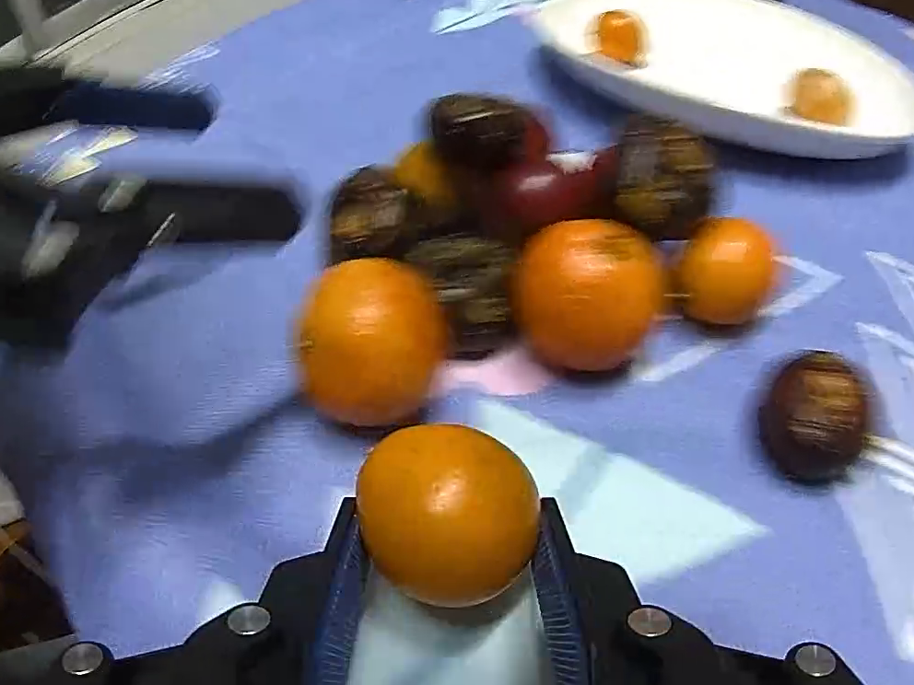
Input: If columns are counted from the image's left edge, is the smaller orange @ x=726, y=265's column number minus the smooth orange @ x=445, y=498's negative or positive?
Output: positive
Input: Picture this frame reflected across its horizontal center line. On which side of the smaller orange @ x=726, y=265, right or left, does the smooth orange @ x=445, y=498 land?
Output: left
Input: Which would a tape measure from the camera show a bigger reading for, the smaller orange @ x=726, y=265 or the smooth orange @ x=445, y=498?
Output: the smaller orange
